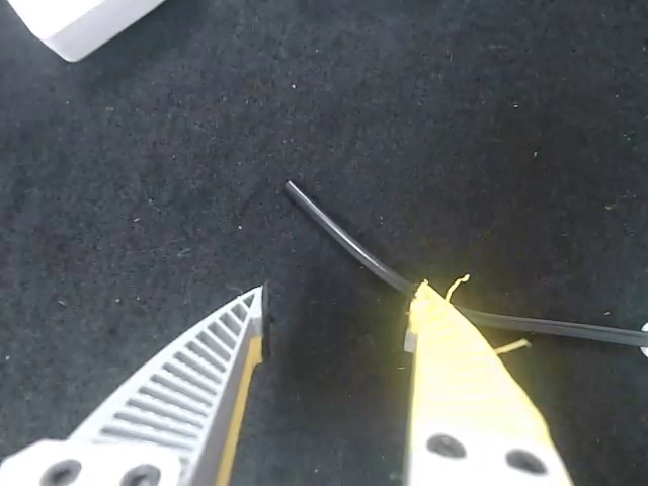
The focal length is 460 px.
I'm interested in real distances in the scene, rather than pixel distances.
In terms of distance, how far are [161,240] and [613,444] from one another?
0.535 ft

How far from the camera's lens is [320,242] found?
0.151 meters

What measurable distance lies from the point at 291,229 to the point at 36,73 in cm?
9.7

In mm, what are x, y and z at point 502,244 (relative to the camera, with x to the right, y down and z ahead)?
(64, 3, 155)

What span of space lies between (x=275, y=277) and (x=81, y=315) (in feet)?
0.204

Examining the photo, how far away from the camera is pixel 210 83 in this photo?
0.153 m

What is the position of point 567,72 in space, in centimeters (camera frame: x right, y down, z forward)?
(8.9, -5.7, 16.0)

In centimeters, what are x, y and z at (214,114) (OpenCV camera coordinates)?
(-3.2, -4.0, 15.2)

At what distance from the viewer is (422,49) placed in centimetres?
15.8

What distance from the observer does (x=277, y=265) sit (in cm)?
15.0

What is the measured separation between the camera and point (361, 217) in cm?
15.2

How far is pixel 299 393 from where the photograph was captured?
0.148 metres

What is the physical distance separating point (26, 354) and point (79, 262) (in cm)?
3.3

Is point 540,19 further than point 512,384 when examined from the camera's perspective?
Yes

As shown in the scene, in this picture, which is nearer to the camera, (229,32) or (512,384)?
(512,384)

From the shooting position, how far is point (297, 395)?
0.484 feet

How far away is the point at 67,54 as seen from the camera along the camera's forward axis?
14.2 cm

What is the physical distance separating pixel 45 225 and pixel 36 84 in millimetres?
46

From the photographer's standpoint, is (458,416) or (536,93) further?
(536,93)

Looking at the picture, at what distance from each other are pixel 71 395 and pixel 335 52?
0.458ft

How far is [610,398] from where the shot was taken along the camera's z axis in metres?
0.153
